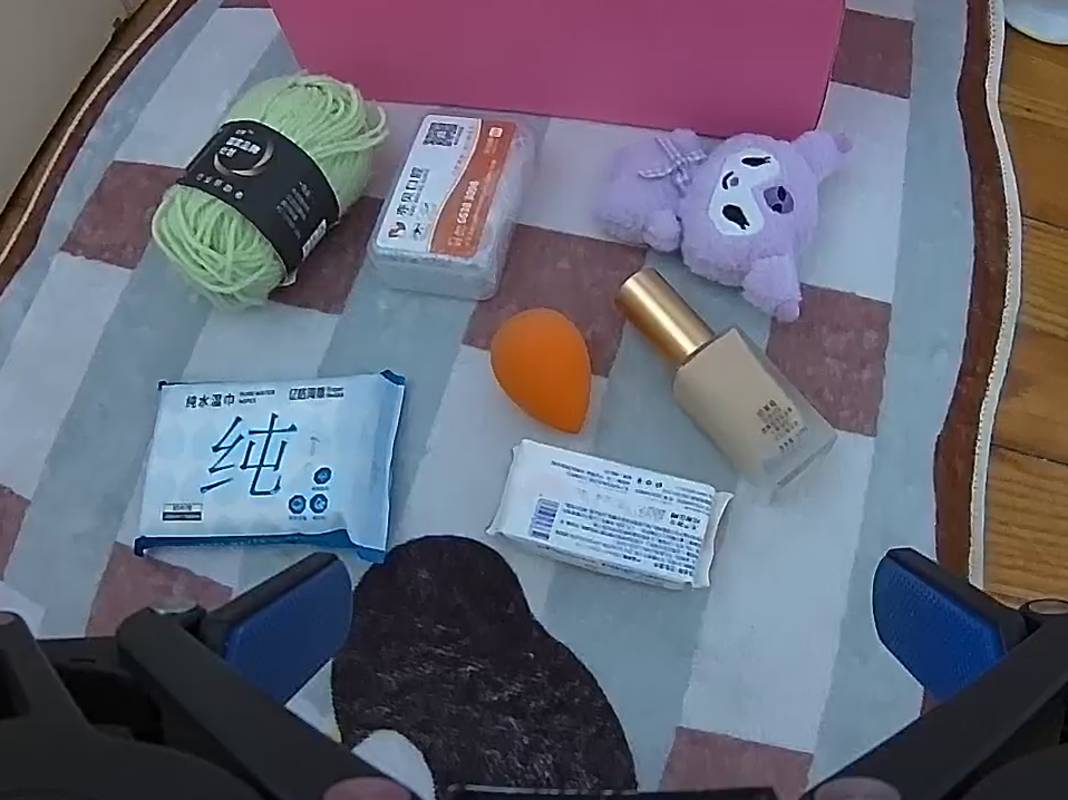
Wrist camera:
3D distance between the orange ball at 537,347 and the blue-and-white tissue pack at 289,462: 11 centimetres.
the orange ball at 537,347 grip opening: 4 centimetres.
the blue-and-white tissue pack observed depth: 32 centimetres.
